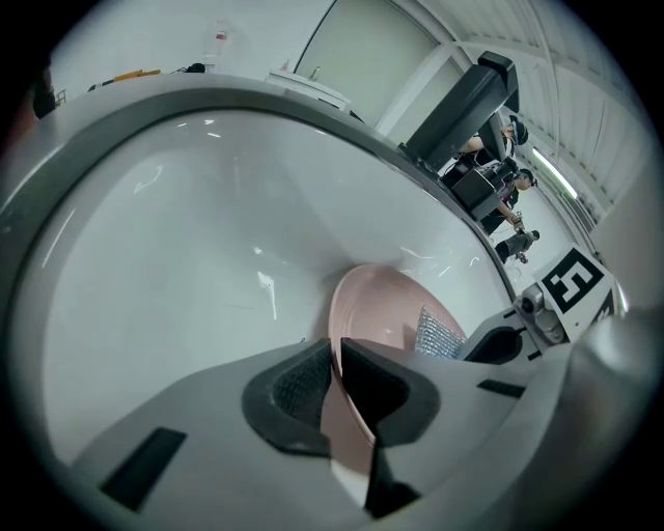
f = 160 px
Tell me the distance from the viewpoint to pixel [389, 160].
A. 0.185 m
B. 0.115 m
B
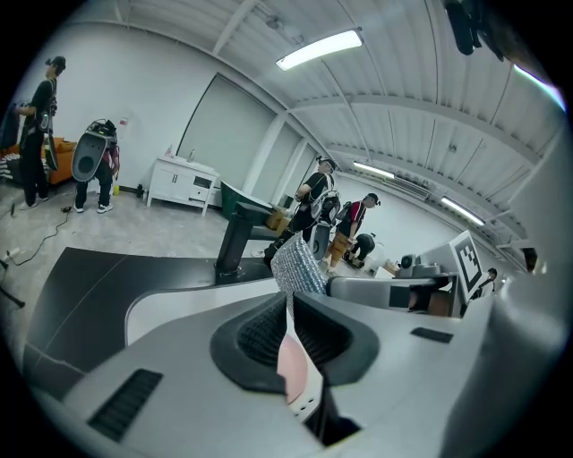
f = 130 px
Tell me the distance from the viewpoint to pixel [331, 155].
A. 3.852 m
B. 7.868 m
A
